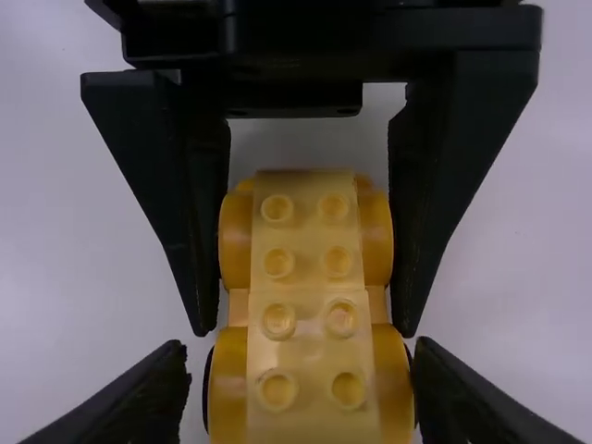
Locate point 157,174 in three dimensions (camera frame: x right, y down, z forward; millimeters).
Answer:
(-34, -13, 89)

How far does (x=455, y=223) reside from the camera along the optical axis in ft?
0.304

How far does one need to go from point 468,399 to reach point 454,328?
2.86 inches

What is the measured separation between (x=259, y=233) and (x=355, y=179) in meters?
0.035

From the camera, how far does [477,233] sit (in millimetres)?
145

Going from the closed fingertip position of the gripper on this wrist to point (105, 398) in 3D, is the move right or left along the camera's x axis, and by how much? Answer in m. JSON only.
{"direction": "left", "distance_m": 0.035}

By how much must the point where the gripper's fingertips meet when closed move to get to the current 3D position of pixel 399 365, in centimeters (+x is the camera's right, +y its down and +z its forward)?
(2.6, 0.2, 0.1)

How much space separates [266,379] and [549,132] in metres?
0.164

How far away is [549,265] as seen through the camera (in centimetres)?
13.9

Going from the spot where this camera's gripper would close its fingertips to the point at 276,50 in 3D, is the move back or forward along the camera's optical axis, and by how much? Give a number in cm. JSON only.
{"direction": "back", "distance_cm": 1.8}

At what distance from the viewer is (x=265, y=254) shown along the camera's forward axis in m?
0.099

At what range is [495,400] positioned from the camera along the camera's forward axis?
62 mm

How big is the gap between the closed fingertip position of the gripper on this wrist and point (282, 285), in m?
0.020

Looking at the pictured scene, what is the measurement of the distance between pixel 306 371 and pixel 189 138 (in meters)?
0.064

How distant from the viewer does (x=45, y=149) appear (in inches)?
6.42

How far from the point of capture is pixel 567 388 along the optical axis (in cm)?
12.3

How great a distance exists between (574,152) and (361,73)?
0.407ft

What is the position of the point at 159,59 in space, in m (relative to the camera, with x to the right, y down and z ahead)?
(-0.031, -0.038, 0.081)

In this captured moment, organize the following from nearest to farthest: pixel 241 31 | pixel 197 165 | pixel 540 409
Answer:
1. pixel 241 31
2. pixel 197 165
3. pixel 540 409

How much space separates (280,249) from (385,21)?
5.9 cm

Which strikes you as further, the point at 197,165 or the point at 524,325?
the point at 524,325

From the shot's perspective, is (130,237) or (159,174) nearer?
(159,174)

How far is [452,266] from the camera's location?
14.0cm

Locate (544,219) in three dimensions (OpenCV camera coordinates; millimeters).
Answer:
(101, -3, 147)

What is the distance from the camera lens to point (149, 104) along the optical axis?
80 mm

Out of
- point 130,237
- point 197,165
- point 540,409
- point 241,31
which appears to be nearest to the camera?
point 241,31

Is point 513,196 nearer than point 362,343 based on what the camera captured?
No
